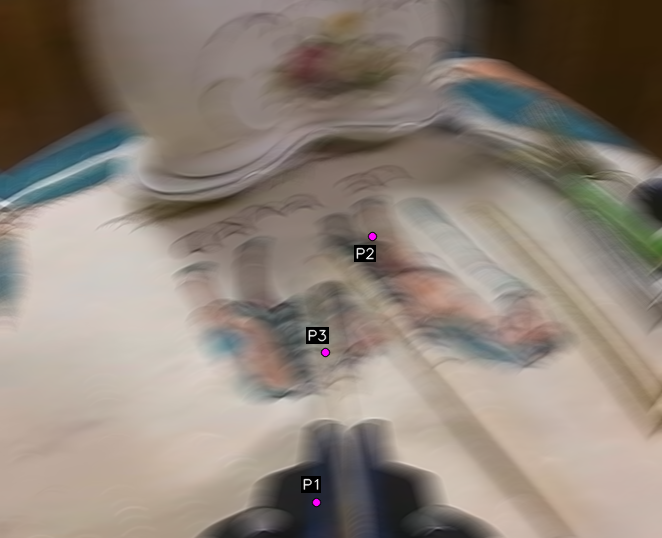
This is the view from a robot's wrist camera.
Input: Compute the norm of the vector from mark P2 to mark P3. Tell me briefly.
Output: I'd say 2.4 inches.
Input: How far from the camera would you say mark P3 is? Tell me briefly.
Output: I'd say 5.7 inches.
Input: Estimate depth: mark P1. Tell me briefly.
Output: Mark P1 sits about 3.2 inches away.
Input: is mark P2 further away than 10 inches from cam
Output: no
